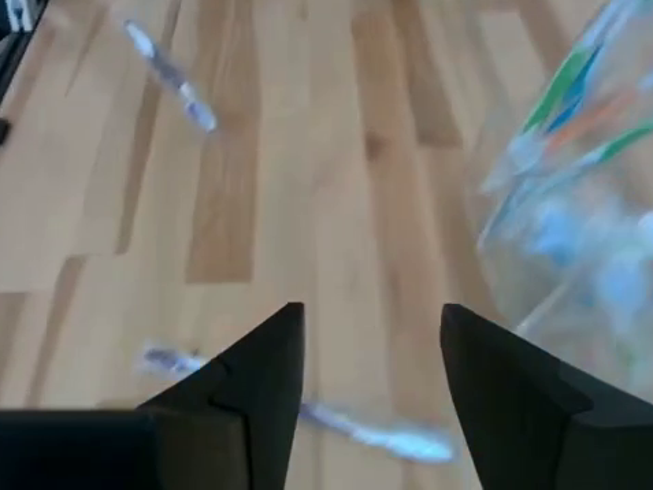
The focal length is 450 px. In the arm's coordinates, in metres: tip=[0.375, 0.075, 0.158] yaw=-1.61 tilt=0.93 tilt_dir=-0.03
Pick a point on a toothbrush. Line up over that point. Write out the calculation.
Toothbrush: at (420, 444)
Where the gripper would land: (352, 439)
Error right in the picture ≈ 0.038 m
Error up in the picture ≈ -0.002 m
Picture right, in the arm's axes = (cos(yaw), sin(yaw)) = (cos(-1.61), sin(-1.61)) = (-0.039, -0.999)
Picture up, in the arm's axes = (-sin(yaw), cos(yaw)) = (0.999, -0.039)
Move = error right * picture right + error up * picture up = 0.038 * (-0.039, -0.999) + (-0.002) * (0.999, -0.039) = (-0.003, -0.038) m
New position = tip + move = (0.375, 0.075) + (-0.003, -0.038) = (0.372, 0.037) m
Length of the move = sqrt((-0.003)^2 + (-0.038)^2) = 0.038 m
Lined up before moving (within 0.02 m)? 0.038 >= 0.02, so no
